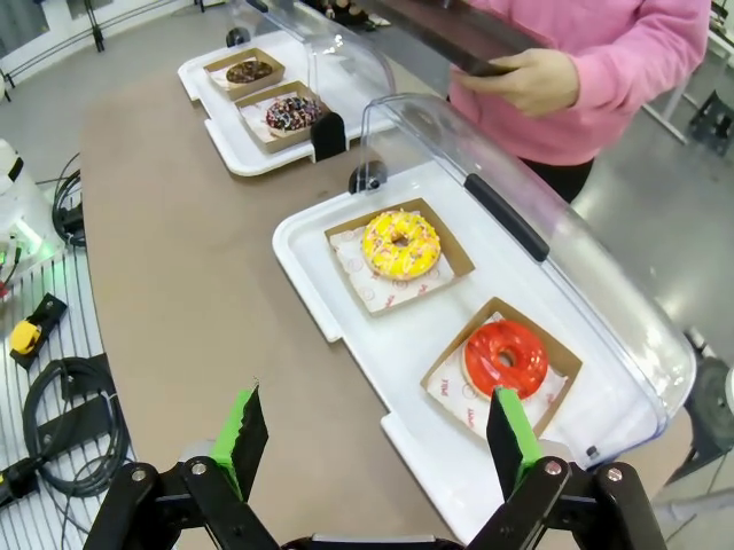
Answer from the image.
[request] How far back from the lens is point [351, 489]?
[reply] About 37.8 cm from the camera.
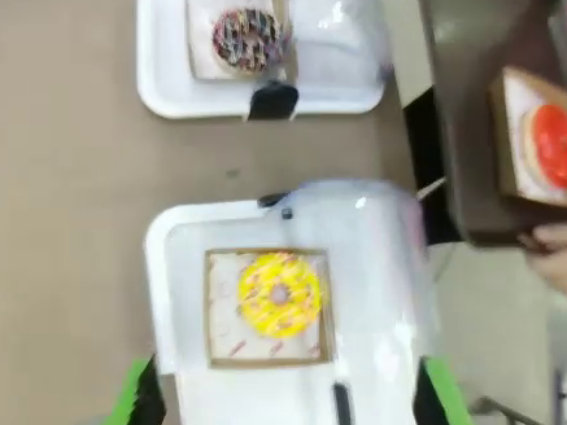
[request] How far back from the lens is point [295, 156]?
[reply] About 57.4 cm from the camera.
